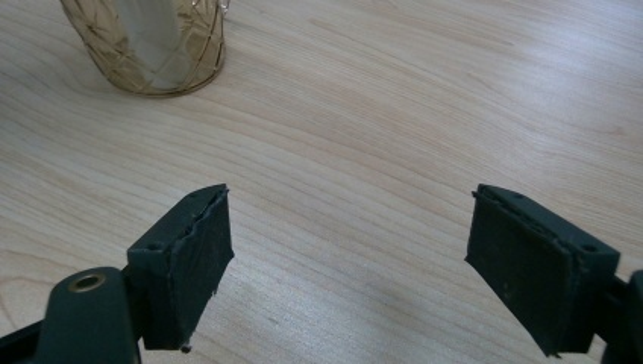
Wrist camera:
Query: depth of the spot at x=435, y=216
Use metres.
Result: Relative to the camera, the spot at x=435, y=216 sits at a depth of 0.154 m.
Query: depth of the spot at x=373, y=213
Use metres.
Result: Relative to the camera, the spot at x=373, y=213 sits at a depth of 0.151 m.
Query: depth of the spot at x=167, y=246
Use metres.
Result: Relative to the camera, the spot at x=167, y=246 sits at a depth of 0.063 m.
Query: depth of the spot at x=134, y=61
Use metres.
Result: Relative to the camera, the spot at x=134, y=61 sits at a depth of 0.166 m.
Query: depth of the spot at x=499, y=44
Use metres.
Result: Relative to the camera, the spot at x=499, y=44 sits at a depth of 0.243 m.
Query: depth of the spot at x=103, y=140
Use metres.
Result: Relative to the camera, the spot at x=103, y=140 sits at a depth of 0.161 m.
